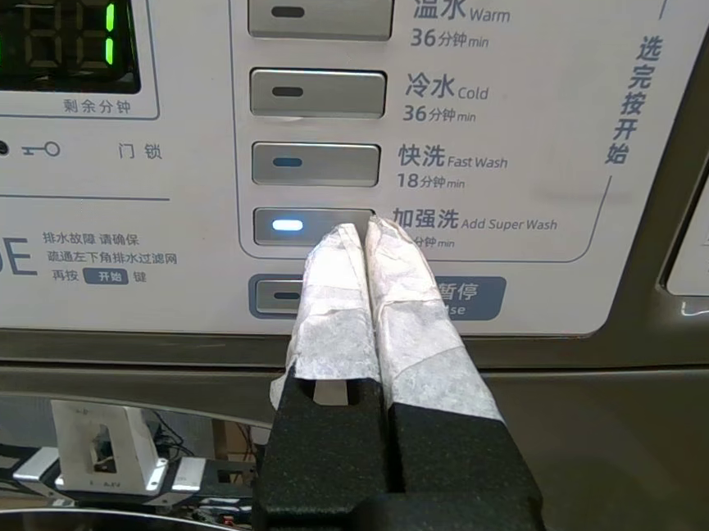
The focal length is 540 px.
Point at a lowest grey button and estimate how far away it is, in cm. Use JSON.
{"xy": [293, 93], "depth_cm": 11.9}
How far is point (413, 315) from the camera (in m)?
0.096
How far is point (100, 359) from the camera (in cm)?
15.2
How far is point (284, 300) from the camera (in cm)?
14.4
